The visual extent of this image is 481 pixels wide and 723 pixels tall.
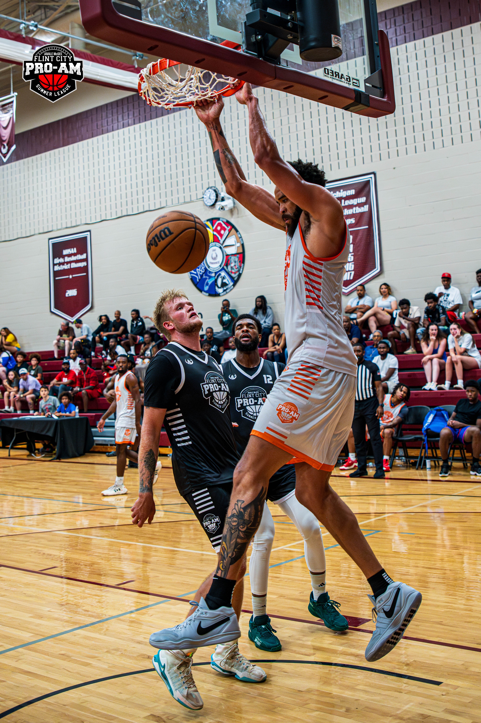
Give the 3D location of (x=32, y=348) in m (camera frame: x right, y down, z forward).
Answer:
(-6.30, -0.41, 19.48)

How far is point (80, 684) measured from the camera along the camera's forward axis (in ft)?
9.32

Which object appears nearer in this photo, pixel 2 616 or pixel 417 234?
pixel 2 616

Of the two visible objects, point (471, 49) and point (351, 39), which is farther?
point (471, 49)

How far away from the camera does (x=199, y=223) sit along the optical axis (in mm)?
4445

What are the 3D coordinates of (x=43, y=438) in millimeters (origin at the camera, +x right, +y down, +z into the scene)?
(-4093, 1606, 13383)

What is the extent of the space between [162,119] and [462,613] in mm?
15740

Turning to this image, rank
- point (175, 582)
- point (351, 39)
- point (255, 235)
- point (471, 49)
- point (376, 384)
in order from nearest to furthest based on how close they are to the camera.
point (351, 39) < point (175, 582) < point (376, 384) < point (471, 49) < point (255, 235)

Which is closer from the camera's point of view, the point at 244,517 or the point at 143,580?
the point at 244,517

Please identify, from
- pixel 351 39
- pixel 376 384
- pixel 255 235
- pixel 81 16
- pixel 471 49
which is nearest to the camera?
pixel 81 16

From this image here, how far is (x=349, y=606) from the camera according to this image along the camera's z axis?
3832 millimetres

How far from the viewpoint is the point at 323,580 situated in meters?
3.56

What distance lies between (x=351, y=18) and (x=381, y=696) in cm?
327

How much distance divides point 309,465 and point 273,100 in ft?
45.4

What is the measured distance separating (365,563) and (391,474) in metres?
7.01

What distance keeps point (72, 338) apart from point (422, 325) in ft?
31.6

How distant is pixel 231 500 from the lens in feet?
8.27

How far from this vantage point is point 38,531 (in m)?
6.42

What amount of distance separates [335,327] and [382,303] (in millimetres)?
10610

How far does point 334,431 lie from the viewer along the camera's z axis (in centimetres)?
278

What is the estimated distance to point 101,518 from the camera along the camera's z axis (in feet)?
22.9

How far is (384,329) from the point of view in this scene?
1290 cm

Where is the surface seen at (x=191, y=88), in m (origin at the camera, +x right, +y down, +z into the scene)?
(-0.27, -1.50, 3.54)
